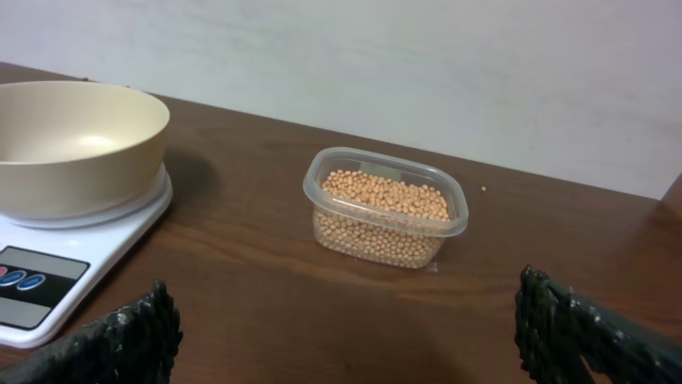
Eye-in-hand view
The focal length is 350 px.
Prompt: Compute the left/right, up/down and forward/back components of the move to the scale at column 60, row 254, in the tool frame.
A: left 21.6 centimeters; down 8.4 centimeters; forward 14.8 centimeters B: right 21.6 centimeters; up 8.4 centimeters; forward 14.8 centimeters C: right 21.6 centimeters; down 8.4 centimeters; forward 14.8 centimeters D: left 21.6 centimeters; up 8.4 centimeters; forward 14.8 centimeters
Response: A

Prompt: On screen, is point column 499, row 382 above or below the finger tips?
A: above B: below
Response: B

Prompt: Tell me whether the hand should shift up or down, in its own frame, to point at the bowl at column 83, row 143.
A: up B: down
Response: B

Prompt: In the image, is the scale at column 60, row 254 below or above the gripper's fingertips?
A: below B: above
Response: B

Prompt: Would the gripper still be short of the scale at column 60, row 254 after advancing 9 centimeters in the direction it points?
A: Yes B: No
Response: A

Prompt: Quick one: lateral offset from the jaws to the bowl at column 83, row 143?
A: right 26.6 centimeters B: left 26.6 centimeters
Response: B

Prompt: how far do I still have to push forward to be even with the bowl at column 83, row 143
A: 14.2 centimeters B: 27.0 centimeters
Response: B

